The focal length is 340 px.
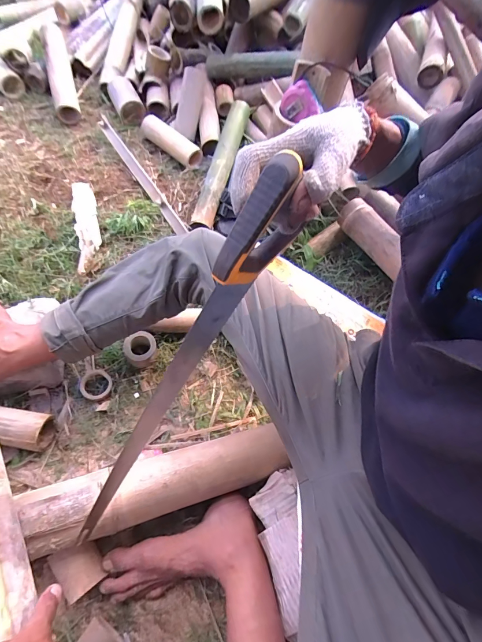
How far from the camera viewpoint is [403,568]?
349 mm

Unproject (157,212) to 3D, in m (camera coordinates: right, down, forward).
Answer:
(-0.223, -0.290, 0.911)

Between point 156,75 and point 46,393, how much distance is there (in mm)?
1053

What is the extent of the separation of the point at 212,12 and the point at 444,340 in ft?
3.640

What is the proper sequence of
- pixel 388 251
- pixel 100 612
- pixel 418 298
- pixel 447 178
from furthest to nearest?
pixel 388 251 → pixel 100 612 → pixel 418 298 → pixel 447 178

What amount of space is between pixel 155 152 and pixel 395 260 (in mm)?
746

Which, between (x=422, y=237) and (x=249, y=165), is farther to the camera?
(x=249, y=165)

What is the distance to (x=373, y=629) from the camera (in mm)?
317

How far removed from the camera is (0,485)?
43.4 cm

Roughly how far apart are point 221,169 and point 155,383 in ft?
1.931

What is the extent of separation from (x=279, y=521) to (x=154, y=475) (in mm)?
201

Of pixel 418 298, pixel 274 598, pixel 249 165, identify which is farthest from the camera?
pixel 274 598

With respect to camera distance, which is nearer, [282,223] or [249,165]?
[249,165]

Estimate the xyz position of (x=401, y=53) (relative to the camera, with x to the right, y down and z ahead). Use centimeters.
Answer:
(47.5, -79.3, 100.9)

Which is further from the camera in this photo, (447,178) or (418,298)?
(418,298)

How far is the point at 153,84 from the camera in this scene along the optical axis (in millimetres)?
1108

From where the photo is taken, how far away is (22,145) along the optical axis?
3.211 ft

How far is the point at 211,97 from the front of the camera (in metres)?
1.053

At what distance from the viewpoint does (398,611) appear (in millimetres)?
324

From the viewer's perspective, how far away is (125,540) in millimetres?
551

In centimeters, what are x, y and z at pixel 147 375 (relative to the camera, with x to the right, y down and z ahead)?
(-20.5, 11.9, 74.4)

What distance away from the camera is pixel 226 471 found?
556 mm

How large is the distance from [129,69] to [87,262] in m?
0.744
